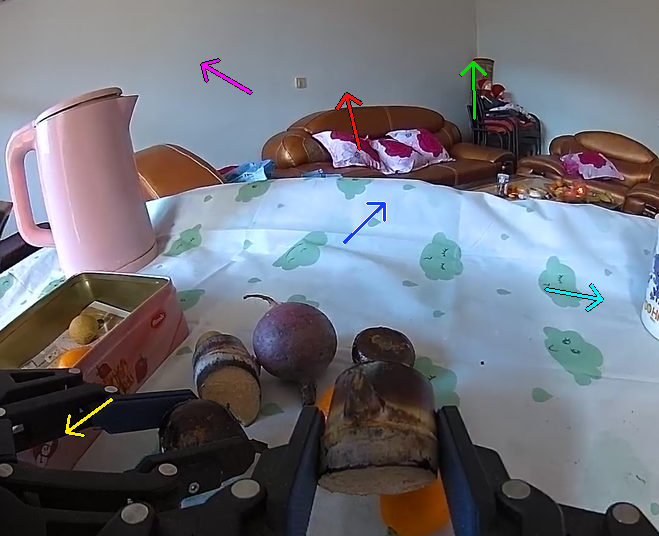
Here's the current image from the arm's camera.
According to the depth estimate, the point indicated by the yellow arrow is 0.13 m from the camera.
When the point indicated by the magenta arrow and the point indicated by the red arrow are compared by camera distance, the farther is the point indicated by the red arrow.
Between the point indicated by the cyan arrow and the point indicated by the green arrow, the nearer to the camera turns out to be the point indicated by the cyan arrow.
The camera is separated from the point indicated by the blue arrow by 0.42 m.
